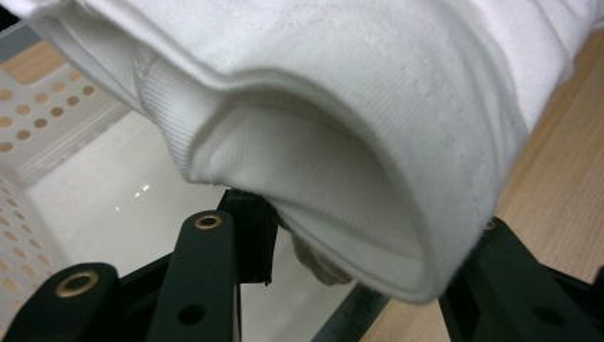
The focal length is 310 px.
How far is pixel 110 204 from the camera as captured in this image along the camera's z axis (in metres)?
0.231

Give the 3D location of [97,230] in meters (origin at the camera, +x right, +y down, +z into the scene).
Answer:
(-0.146, 0.043, 0.220)

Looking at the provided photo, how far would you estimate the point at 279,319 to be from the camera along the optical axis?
174 millimetres

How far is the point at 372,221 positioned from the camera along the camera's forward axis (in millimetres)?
68

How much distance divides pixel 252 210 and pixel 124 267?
6.55 inches

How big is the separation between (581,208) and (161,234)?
0.271 meters

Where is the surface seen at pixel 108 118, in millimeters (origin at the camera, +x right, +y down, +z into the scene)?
(-173, -46, 276)

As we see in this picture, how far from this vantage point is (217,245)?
68 mm

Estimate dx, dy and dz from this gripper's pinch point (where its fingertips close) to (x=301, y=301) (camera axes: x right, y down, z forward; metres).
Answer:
(-0.010, 0.069, 0.066)

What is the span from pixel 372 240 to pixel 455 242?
0.055 feet

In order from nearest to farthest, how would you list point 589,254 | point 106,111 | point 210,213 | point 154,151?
point 210,213 < point 589,254 < point 154,151 < point 106,111

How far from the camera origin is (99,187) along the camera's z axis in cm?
24.1

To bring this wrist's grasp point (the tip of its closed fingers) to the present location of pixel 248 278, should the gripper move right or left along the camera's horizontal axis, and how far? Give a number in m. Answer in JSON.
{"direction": "left", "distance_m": 0.025}

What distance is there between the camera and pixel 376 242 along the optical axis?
6.9cm

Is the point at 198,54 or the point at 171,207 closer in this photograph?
the point at 198,54

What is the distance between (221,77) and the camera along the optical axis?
0.068m

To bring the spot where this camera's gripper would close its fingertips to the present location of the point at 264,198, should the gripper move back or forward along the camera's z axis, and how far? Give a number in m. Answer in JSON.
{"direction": "back", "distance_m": 0.028}

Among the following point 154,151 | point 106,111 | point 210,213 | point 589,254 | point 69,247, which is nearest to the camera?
point 210,213

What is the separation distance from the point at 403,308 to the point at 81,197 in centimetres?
24.3

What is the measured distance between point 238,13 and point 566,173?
9.11 inches

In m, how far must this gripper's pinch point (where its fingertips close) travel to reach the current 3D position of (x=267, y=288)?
0.101

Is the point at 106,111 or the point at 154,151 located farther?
the point at 106,111

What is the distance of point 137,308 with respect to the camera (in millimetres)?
64

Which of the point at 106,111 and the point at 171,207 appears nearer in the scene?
the point at 171,207

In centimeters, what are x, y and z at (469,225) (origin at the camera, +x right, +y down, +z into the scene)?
(3.5, 1.2, 6.4)

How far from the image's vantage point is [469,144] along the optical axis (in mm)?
61
